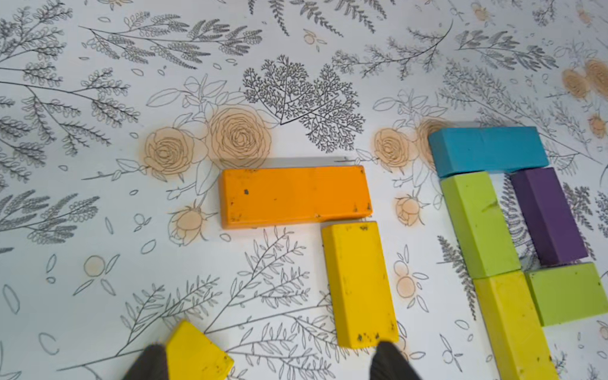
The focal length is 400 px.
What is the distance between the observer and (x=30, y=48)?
0.195 meters

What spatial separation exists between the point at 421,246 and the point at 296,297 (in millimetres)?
90

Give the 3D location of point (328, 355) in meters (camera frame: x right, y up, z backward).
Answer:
(0.012, -0.080, -0.225)

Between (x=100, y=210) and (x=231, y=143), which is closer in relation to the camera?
(x=100, y=210)

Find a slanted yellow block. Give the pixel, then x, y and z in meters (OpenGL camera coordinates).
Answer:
(197, 373), at (-0.048, -0.074, -0.183)

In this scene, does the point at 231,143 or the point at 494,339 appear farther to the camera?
the point at 494,339

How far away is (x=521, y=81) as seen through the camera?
13.68 inches

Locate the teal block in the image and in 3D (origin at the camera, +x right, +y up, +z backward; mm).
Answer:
(486,150), at (124, 27, -289)

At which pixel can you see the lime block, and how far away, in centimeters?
[480,225], 26.9 centimeters

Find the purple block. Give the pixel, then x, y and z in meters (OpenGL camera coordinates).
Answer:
(547,216), at (0.163, -0.015, -0.295)

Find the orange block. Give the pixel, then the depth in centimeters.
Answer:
[295,195], 22.4 centimeters

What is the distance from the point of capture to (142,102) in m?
0.214

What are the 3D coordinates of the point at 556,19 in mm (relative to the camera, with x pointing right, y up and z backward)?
(240, 154, -393)

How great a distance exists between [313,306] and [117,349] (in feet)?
0.328

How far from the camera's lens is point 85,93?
7.97 inches

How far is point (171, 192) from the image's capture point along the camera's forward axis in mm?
210

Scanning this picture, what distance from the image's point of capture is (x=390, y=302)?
0.757 feet

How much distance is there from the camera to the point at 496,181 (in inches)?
12.01

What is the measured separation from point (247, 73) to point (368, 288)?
0.452ft

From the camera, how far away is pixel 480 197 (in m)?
0.275

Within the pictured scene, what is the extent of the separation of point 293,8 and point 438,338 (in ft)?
0.713
